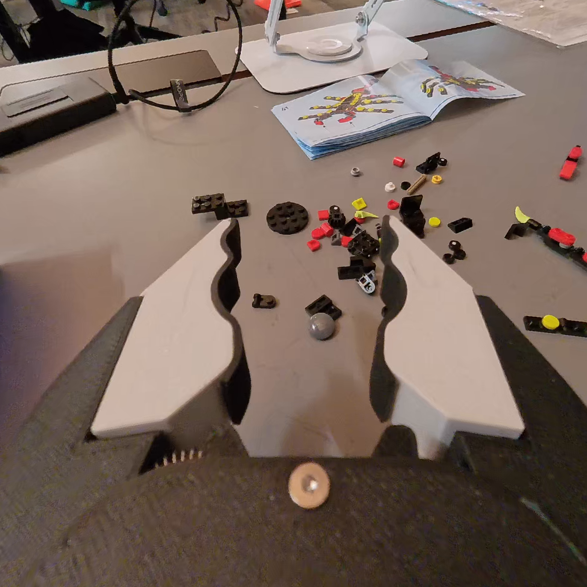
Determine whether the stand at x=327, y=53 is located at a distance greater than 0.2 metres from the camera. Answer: Yes.
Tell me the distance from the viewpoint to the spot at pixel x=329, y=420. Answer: Its depth is about 18.2 centimetres.
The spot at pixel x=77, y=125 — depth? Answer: I'd estimate 35.6 centimetres.
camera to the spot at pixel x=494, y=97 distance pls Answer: That's 32.8 centimetres.
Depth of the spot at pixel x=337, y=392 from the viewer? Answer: That's 18.9 centimetres.
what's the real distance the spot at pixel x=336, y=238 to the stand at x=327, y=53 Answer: Just about 31.0 centimetres.
